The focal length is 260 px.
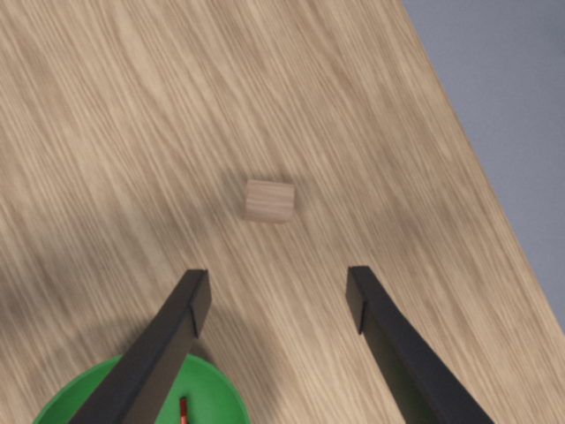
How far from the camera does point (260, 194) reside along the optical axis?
0.701ft

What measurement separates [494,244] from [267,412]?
31.9 cm

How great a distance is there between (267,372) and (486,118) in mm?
1850

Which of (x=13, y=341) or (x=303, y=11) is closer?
(x=13, y=341)

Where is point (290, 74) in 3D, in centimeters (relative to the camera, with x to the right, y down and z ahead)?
(0.8, -15.0, 28.4)

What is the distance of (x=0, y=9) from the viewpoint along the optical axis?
0.759 ft

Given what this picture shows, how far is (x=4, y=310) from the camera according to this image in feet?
0.69

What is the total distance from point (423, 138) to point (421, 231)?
112mm

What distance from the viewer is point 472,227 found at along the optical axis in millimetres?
314

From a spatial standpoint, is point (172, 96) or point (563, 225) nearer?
point (172, 96)

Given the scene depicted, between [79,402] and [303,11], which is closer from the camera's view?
[79,402]

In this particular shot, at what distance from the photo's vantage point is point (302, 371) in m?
0.25

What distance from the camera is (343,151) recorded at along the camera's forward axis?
11.34 inches

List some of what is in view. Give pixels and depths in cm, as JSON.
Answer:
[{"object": "bolt", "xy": [183, 410], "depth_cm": 21.8}, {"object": "block", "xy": [268, 201], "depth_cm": 21.4}]

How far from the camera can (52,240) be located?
0.22 meters

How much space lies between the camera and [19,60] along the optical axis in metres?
0.23

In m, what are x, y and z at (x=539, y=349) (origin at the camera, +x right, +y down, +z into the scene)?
(0.311, 0.166, 0.315)

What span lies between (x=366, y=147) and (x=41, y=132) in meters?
0.31
